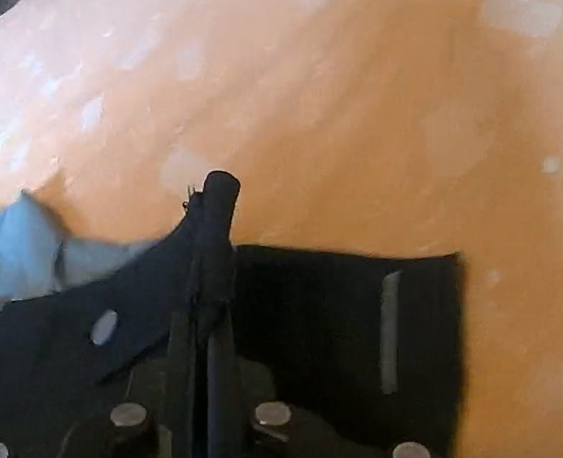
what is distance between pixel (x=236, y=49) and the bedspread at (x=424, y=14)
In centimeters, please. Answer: ~11.9 cm
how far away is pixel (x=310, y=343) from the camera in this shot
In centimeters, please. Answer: ~15.0 cm
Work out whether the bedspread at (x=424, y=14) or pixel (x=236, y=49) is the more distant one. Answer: pixel (x=236, y=49)
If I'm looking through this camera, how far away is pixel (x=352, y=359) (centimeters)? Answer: ~14.1 cm
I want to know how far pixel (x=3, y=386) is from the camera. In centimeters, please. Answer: ~20.0 cm
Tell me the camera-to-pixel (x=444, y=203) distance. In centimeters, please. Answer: ~15.3 cm
